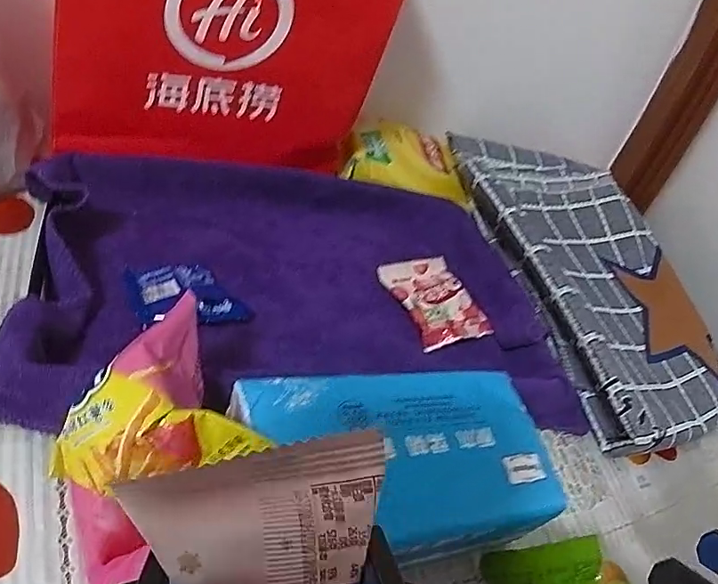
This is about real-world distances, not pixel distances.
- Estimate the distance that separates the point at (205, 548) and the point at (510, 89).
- 59.3 centimeters
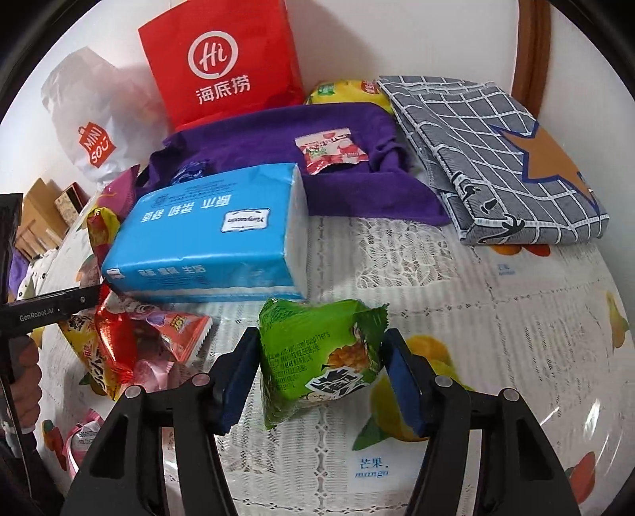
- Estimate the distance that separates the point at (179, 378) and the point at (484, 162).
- 32.2 centimeters
